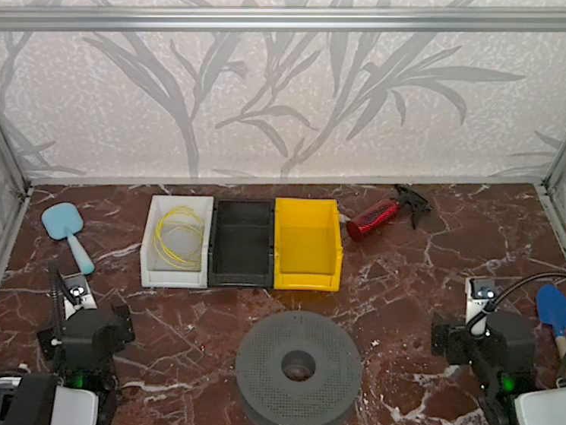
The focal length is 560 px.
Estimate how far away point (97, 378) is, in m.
0.74
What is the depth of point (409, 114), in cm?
115.7
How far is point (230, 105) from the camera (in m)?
1.13
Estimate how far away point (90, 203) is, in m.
1.20
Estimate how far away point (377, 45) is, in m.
1.04
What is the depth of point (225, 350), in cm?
97.6
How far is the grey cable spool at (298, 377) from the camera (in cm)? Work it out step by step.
Endpoints: (235, 377), (362, 377)
Actual span ≈ 19.9 cm
Span in the image = 362 - 235 = 127 px
Depth = focal length · actual span / span in the image = 560 · 19.9 / 127 = 87.7 cm
